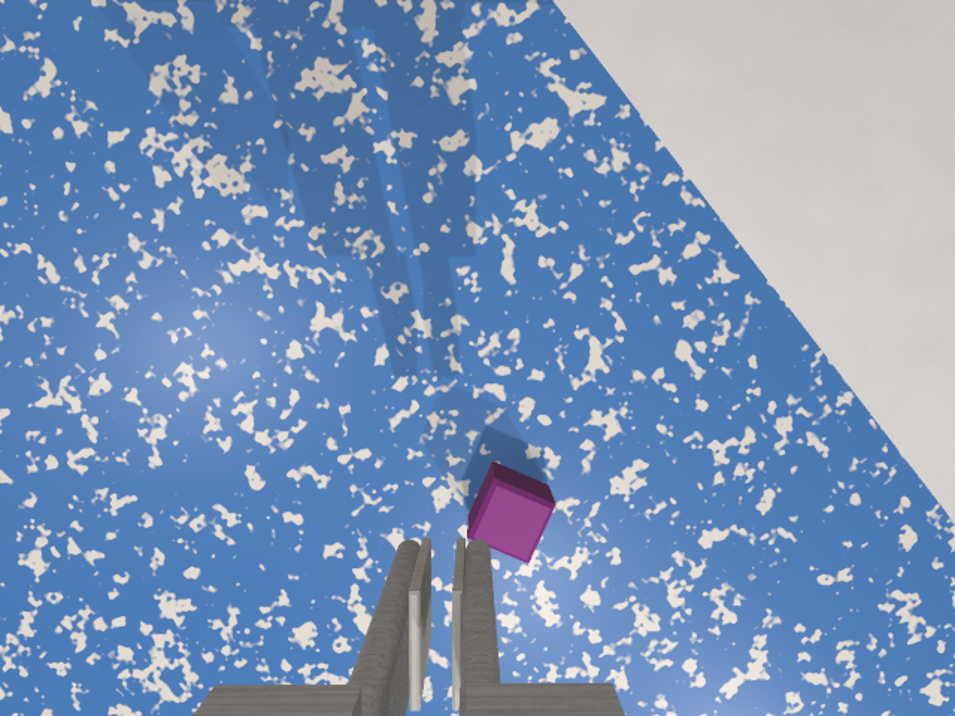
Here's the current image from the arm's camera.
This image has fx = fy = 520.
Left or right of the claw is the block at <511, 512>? right
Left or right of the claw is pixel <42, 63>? left
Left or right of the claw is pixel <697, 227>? right
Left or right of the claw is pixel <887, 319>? right
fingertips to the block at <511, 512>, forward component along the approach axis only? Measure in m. about 0.046 metres
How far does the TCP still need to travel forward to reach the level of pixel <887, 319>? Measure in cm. about 6.3 centimetres
